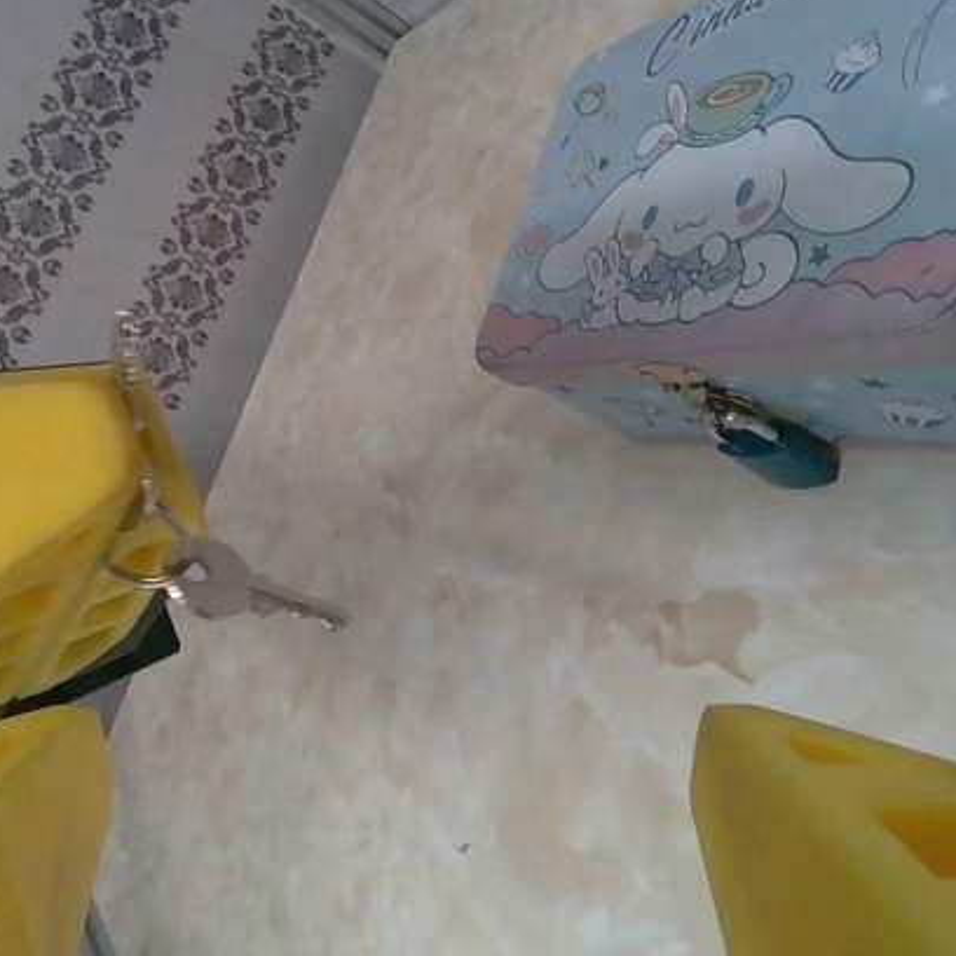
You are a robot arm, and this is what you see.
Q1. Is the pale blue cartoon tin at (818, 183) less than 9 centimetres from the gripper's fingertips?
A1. no

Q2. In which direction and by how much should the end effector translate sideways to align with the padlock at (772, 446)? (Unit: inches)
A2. 4.2 inches to the right

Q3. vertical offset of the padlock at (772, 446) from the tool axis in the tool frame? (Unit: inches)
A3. 2.1 inches down

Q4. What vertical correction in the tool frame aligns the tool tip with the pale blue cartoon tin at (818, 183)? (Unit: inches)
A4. 0.9 inches up

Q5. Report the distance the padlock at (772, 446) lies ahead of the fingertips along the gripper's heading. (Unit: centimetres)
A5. 16.2 centimetres

